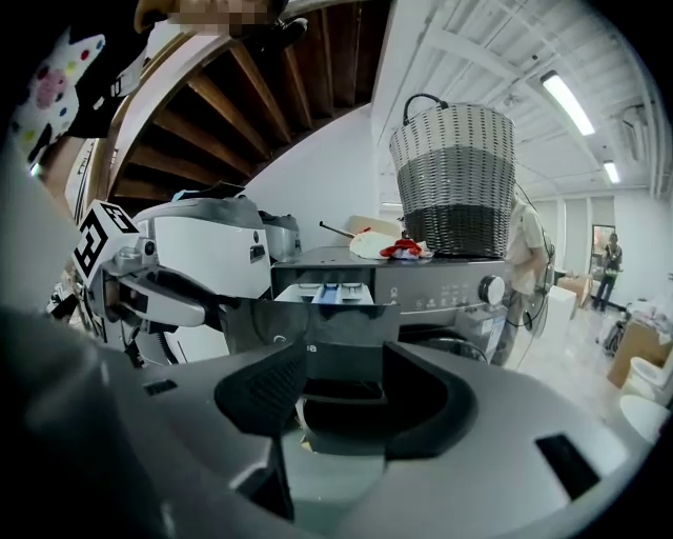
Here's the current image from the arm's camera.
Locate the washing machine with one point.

[463, 306]

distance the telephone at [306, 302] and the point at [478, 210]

no telephone in this image

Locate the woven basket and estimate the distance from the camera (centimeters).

[459, 174], 30.9 centimetres

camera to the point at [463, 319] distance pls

28.1 centimetres

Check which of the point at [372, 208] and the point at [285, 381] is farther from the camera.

the point at [372, 208]

